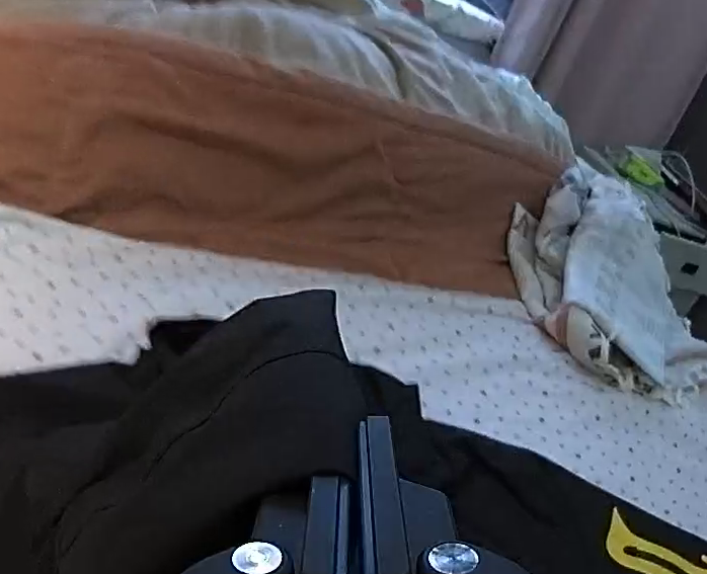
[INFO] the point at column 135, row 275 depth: 56.7 cm
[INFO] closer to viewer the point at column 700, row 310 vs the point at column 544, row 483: the point at column 544, row 483
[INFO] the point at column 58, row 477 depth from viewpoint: 36.1 cm
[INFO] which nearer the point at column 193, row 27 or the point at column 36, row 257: the point at column 36, row 257
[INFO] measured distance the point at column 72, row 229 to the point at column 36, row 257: 5.6 cm
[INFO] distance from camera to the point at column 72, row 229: 57.0 cm
